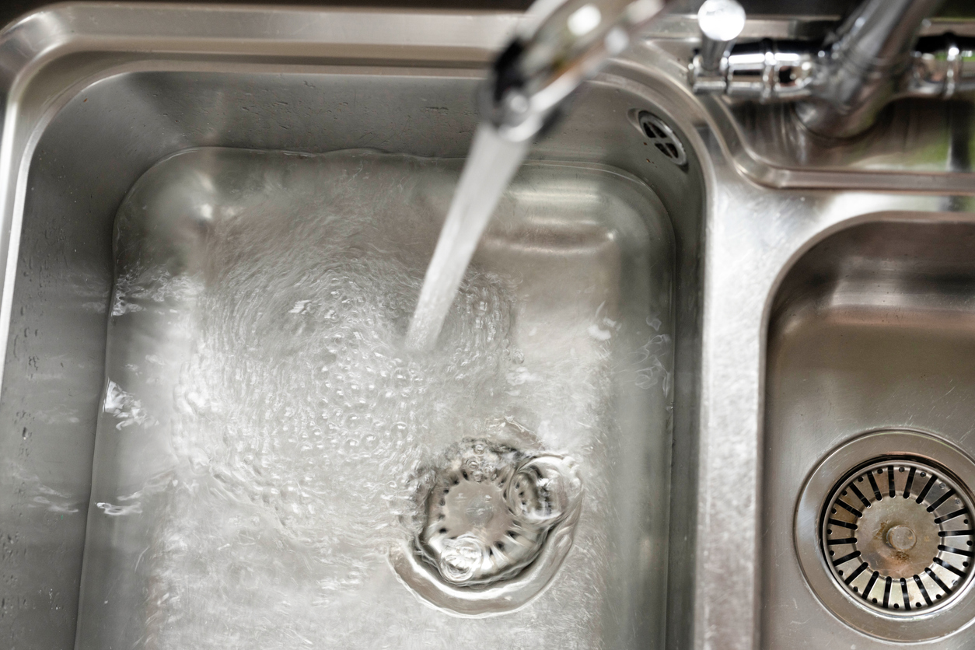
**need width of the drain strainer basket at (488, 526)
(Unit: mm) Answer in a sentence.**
The physical width of the drain strainer basket at (488, 526) comes out to 113 mm.

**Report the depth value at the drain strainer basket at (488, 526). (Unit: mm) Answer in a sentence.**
The drain strainer basket at (488, 526) lies at roughly 542 mm from the camera.

